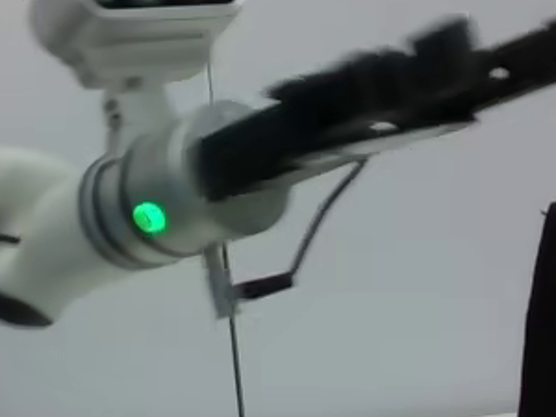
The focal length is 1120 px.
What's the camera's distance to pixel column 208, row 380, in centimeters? 84.2 cm.
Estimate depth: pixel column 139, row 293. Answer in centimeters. 82.9 cm.
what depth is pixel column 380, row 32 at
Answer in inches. 33.6 in.
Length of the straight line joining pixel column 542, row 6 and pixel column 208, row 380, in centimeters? 37.9 cm.
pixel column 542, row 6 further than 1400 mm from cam No.
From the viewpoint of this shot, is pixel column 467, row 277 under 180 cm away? Yes.
